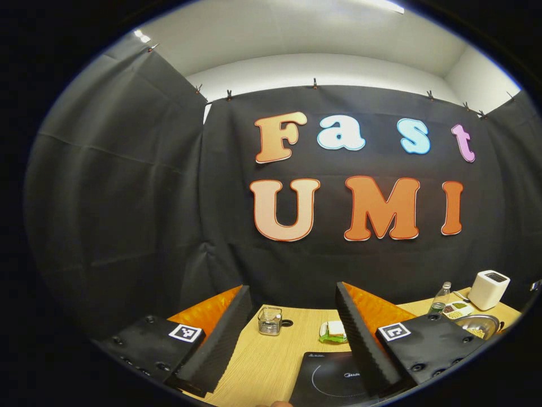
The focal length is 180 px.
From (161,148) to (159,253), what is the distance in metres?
0.48

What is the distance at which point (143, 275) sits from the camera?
489mm

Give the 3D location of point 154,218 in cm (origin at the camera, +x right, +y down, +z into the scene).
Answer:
(-45.3, 6.4, 59.7)

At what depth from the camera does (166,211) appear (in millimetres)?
660

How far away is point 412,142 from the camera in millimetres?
601

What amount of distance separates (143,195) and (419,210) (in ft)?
3.60

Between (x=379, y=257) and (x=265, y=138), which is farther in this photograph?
(x=265, y=138)

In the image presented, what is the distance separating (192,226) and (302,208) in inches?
20.41

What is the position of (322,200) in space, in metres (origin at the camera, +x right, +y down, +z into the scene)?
(0.206, -0.014, 0.698)

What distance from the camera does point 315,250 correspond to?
27.01 inches

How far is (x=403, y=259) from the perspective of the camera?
0.56m

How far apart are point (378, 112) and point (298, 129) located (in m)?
0.42

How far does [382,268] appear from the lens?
0.59 meters

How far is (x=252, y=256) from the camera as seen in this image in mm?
770

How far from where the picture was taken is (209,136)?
0.91 m

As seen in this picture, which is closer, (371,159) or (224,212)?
(371,159)
